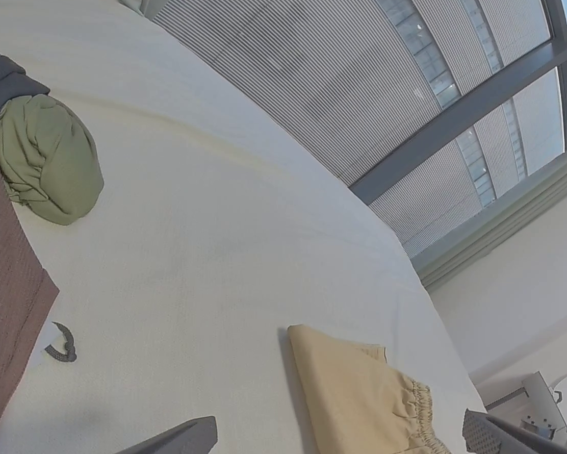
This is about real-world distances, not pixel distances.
est. distance the spot at (513, 409) to the spot at (358, 316): 2.33 metres.
the spot at (210, 319) depth: 0.23 metres.
nearest to cam (the spot at (513, 409)|the spot at (338, 321)): The spot at (338, 321).
